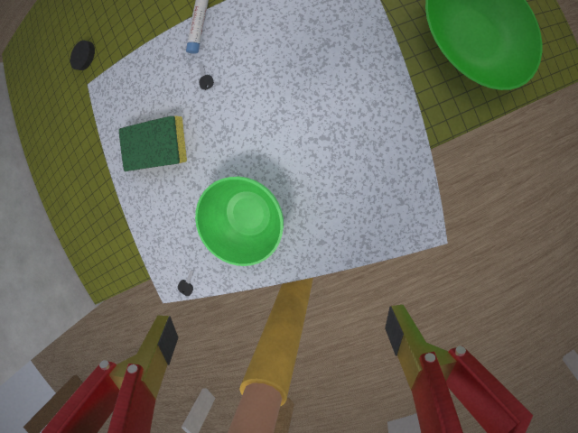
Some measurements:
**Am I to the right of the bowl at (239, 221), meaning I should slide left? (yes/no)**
yes

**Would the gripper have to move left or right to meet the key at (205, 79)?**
left

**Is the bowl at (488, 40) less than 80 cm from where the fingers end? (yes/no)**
yes

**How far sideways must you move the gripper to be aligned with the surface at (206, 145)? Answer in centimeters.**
left 10

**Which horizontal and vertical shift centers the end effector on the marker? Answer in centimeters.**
left 11, then up 21

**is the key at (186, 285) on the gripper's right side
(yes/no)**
no

